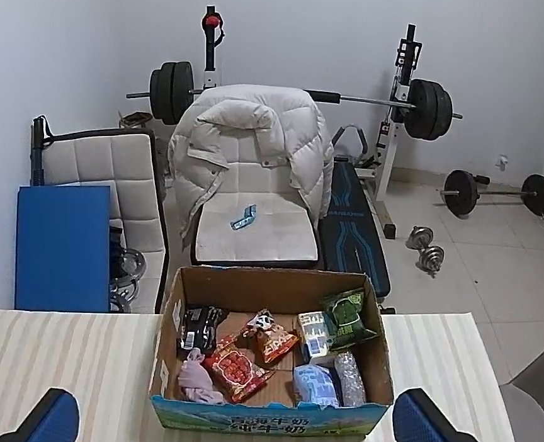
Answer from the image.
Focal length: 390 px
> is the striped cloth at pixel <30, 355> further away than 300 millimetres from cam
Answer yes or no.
Yes
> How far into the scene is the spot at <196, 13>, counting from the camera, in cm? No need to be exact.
174 centimetres
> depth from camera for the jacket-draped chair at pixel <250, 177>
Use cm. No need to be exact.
143 centimetres
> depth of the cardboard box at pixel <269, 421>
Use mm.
458 millimetres
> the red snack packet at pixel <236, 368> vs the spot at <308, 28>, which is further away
The spot at <308, 28>
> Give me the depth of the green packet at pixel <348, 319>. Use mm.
561 millimetres
